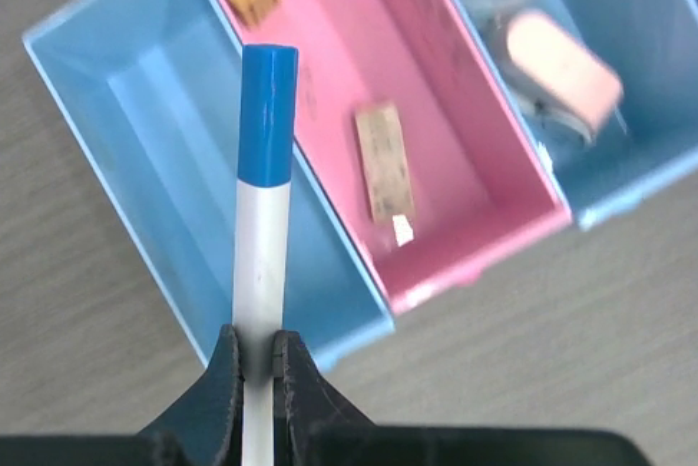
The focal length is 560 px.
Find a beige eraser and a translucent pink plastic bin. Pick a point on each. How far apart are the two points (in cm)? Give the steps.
Beige eraser: pixel (380, 134), depth ≈ 26.4 cm
Translucent pink plastic bin: pixel (373, 23), depth ≈ 27.2 cm
Gap across the image ≈ 5.6 cm
Depth gap = 27.2 - 26.4 = 0.8 cm
Total distance = √(gap across the image² + depth gap²) = √(5.6² + 0.8²) = 5.7 cm
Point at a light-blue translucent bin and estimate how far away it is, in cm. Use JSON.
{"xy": [138, 62], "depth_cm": 28.2}
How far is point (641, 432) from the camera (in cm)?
28.3
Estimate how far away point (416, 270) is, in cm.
23.9
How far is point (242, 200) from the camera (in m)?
0.126
